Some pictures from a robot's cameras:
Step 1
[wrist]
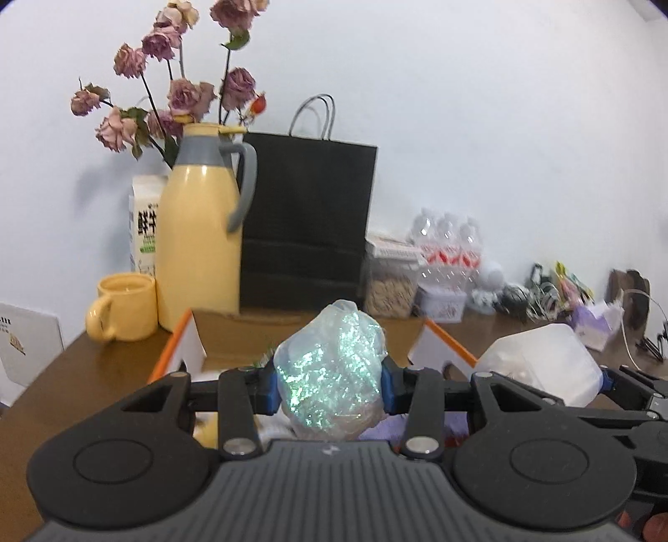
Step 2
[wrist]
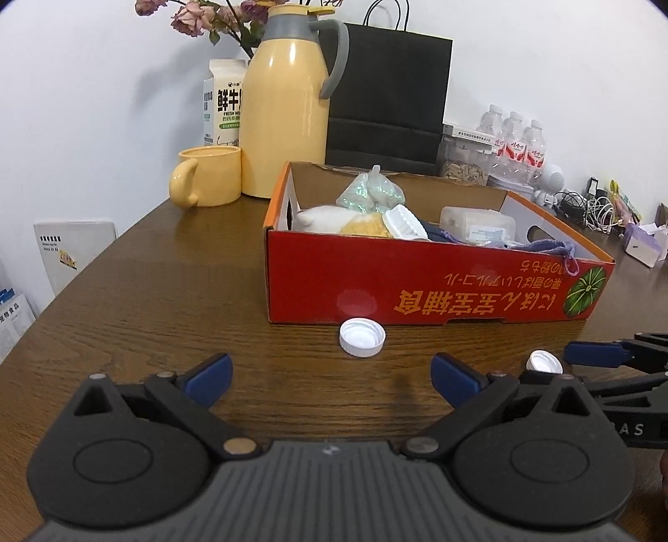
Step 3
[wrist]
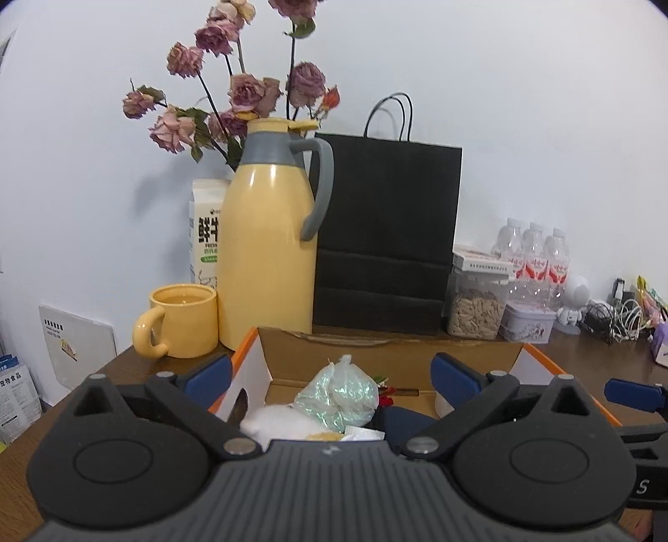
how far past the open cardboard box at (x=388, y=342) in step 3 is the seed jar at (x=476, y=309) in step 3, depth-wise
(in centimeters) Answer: 17.1 centimeters
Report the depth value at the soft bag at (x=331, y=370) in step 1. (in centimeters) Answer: 12.4 centimeters
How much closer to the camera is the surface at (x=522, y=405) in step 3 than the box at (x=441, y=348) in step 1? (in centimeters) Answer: 30.8 centimeters
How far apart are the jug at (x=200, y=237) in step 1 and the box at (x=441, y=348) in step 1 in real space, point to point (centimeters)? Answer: 35.8 centimeters
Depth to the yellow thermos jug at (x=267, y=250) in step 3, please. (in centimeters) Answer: 37.5 centimeters
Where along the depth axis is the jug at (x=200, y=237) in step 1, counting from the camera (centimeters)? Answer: 40.3 centimeters
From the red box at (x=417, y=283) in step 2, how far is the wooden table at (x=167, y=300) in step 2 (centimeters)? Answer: 19.1 centimeters
